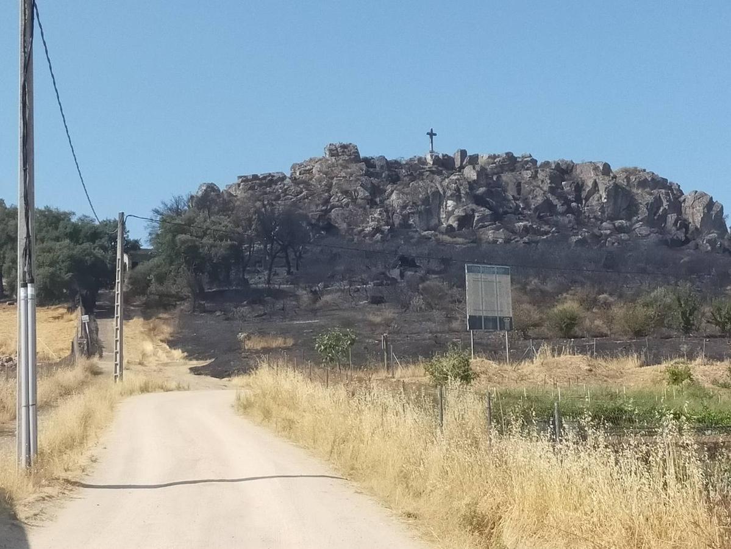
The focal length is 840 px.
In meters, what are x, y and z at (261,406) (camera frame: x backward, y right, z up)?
(-22.45, -2.77, -3.53)

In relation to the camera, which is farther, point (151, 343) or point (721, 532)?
point (151, 343)

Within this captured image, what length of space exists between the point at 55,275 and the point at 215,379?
25.7 meters

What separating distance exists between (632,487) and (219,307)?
62.8m

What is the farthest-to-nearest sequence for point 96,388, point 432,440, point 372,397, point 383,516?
point 96,388 → point 372,397 → point 432,440 → point 383,516

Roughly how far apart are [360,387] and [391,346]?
21.3 m

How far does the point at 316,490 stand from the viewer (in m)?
11.1

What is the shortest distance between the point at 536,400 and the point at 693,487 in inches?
549

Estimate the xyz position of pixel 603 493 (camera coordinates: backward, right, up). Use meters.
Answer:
(-7.80, 2.22, -2.03)

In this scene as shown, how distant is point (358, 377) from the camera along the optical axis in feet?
101

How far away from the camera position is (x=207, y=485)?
11656 millimetres

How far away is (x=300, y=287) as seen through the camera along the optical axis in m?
78.1

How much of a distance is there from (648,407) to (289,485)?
11861 millimetres

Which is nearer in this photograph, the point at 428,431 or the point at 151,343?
the point at 428,431

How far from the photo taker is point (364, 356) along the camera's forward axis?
44312 millimetres

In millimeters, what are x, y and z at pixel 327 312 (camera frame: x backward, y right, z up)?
(-64312, -2945, -2921)

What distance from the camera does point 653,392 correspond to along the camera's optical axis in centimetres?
2725

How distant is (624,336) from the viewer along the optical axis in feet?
175

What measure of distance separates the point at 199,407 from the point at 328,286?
53011 mm

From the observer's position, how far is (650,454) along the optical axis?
30.9ft

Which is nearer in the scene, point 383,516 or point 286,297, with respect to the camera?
point 383,516

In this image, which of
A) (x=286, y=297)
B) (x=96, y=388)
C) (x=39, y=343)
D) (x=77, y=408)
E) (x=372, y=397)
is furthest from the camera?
(x=286, y=297)

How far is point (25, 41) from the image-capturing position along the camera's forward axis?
11812 millimetres
